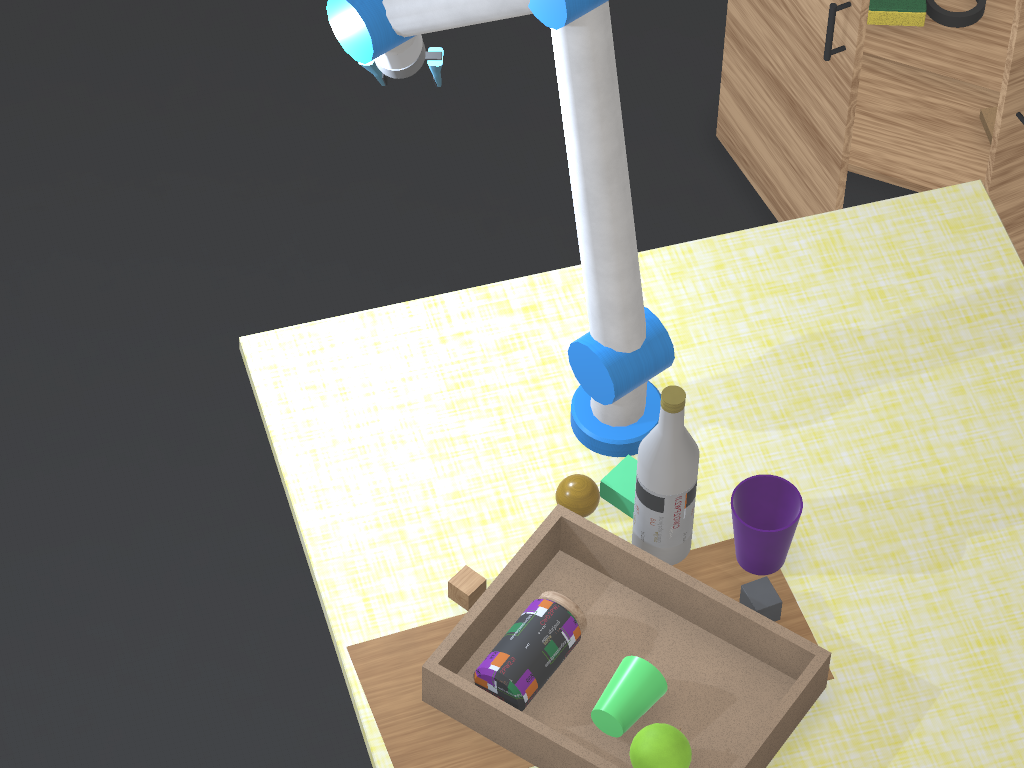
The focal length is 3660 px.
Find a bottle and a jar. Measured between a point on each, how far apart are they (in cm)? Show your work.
Bottle: at (666, 483), depth ~ 450.7 cm
Jar: at (532, 649), depth ~ 446.6 cm
Gap across the image ~ 26.0 cm
Depth gap = 450.7 - 446.6 = 4.1 cm
Straight-line distance = sqrt(gap across the image**2 + depth gap**2) = sqrt(26.0**2 + 4.1**2) = 26.3 cm
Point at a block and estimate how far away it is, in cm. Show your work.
Position in the image: (762, 598)
Edge pixels: (743, 584), (781, 605)
Apparent size = sqrt((781 - 743)**2 + (605 - 584)**2) = 43 px
Real size ~ 5.5 cm
Distance from the camera = focal length * real size / apparent size = 3660 * 5.5 / 43 = 468.1 cm
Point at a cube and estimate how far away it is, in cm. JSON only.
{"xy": [466, 587], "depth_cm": 457.6}
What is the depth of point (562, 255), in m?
5.959
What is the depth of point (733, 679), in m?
4.532
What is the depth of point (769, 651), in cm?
452.5
